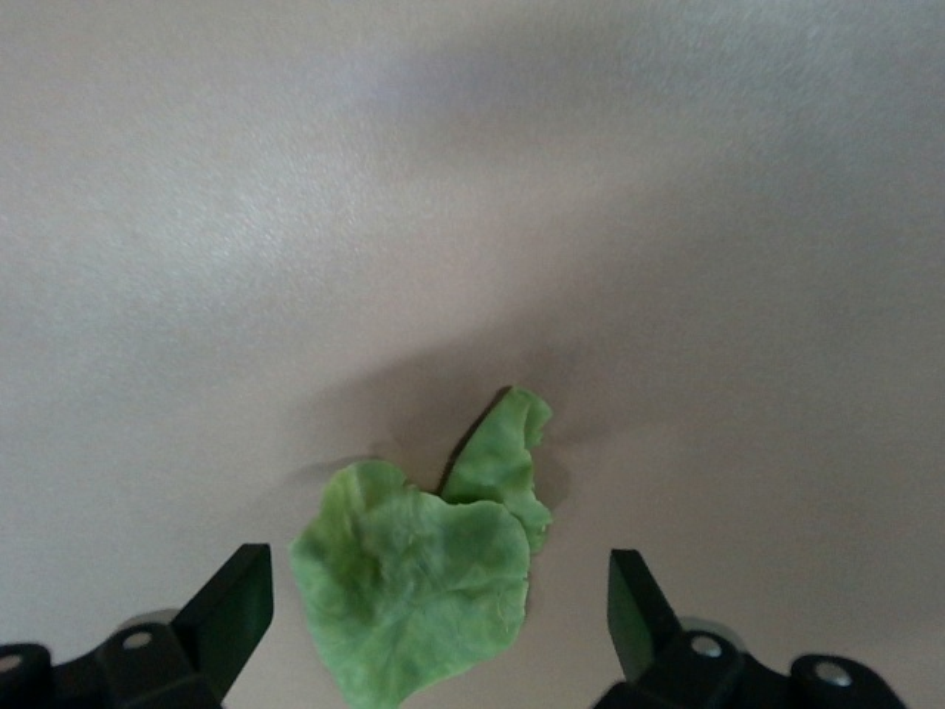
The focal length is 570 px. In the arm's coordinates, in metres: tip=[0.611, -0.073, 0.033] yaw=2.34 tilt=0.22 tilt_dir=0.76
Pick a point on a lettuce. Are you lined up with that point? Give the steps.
Lettuce: at (430, 567)
Where the gripper would land: (445, 528)
Offset right in the picture ≈ -0.006 m
Offset up in the picture ≈ -0.015 m
Picture right, in the arm's axes = (cos(yaw), sin(yaw)) = (cos(2.34), sin(2.34)) = (-0.696, 0.718)
Picture up, in the arm's axes = (-sin(yaw), cos(yaw)) = (-0.718, -0.696)
Move = offset right × picture right + offset up × picture up = -0.006 × (-0.696, 0.718) + (-0.015) × (-0.718, -0.696) = (0.015, 0.006) m
Target = tip + move = (0.611, -0.073) + (0.015, 0.006) = (0.626, -0.067) m
Length of the move = √(0.015² + 0.006²) = 0.016 m
Lined up (within 0.02 m)? 0.016 < 0.02, so yes
